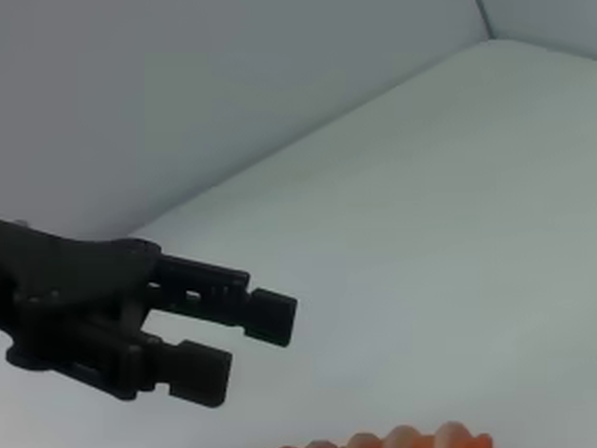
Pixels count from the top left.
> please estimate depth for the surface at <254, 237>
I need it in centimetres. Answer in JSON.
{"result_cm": 87.5}
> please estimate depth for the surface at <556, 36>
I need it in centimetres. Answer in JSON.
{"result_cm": 92.8}
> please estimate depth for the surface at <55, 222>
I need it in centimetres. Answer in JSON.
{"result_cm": 94.9}
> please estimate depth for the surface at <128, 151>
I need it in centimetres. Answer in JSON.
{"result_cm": 95.2}
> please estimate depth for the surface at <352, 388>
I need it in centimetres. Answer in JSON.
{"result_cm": 65.6}
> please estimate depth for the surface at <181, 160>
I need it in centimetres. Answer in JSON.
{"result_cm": 97.1}
